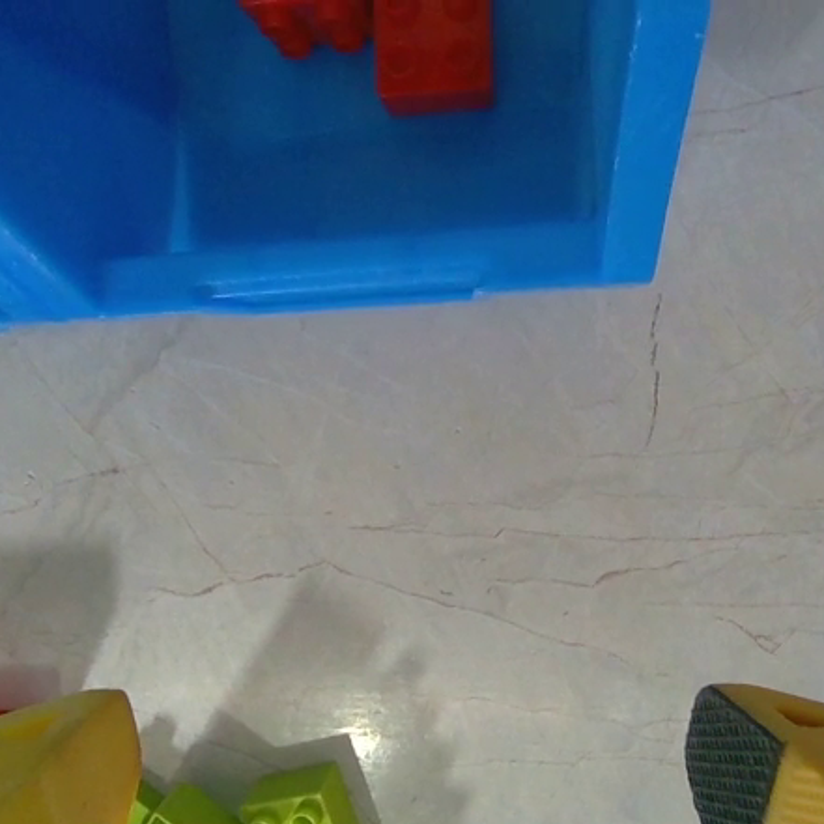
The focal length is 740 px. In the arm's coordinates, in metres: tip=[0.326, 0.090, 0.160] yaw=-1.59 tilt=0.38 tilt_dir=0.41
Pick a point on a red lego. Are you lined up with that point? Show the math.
Red lego: at (434, 45)
Where the gripper would land: (486, 506)
Offset right in the image ~ -0.013 m
Offset up in the image ~ 0.132 m
Image right, in the arm's axes = (cos(yaw), sin(yaw)) = (cos(-1.59), sin(-1.59)) = (-0.019, -1.000)
Image up, in the arm's axes = (-sin(yaw), cos(yaw)) = (1.000, -0.019)
Move = offset right * image right + offset up * image up = -0.013 * (-0.019, -1.000) + 0.132 * (1.000, -0.019) = (0.132, 0.010) m
Target = tip + move = (0.326, 0.090) + (0.132, 0.010) = (0.458, 0.100) m
Length of the move = sqrt(0.132**2 + 0.010**2) = 0.132 m
Lined up (within 0.02 m)? 0.132 >= 0.02, so no
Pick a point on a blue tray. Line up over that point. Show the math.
Blue tray: at (122, 157)
Where the gripper would land: (486, 506)
Offset right in the image ~ -0.100 m
Offset up in the image ~ 0.105 m
Image right, in the arm's axes = (cos(yaw), sin(yaw)) = (cos(-1.59), sin(-1.59)) = (-0.019, -1.000)
Image up, in the arm's axes = (-sin(yaw), cos(yaw)) = (1.000, -0.019)
Move = offset right * image right + offset up * image up = -0.100 * (-0.019, -1.000) + 0.105 * (1.000, -0.019) = (0.107, 0.098) m
Target = tip + move = (0.326, 0.090) + (0.107, 0.098) = (0.433, 0.188) m
Length of the move = sqrt(0.107**2 + 0.098**2) = 0.145 m
Already lined up (within 0.02 m)? 0.145 >= 0.02, so no
